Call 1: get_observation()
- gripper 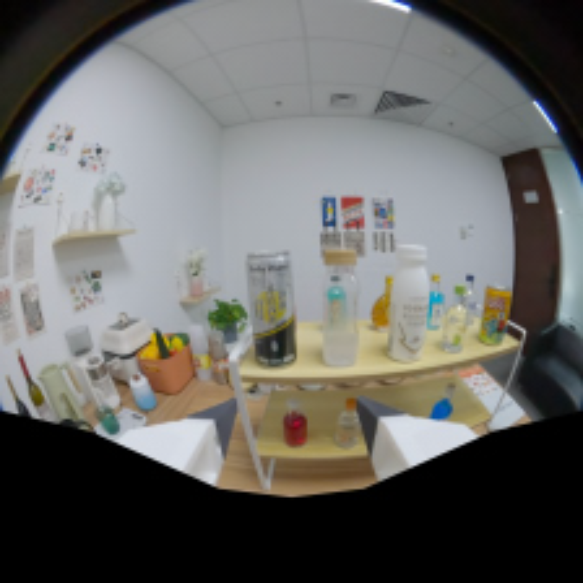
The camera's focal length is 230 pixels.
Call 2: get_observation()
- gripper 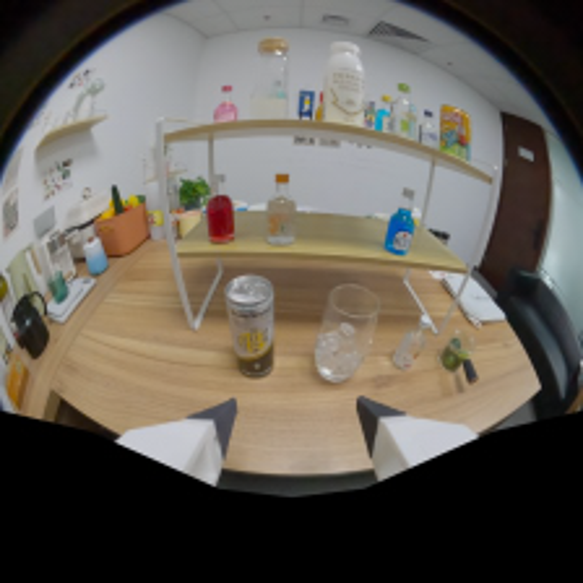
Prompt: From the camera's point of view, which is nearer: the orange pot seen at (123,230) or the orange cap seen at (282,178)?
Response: The orange cap

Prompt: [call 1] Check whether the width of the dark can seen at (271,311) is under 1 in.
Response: No

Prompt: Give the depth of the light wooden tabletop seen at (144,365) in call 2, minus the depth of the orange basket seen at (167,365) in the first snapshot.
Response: -13.2 in

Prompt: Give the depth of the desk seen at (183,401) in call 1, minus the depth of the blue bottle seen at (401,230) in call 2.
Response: 14.2 in

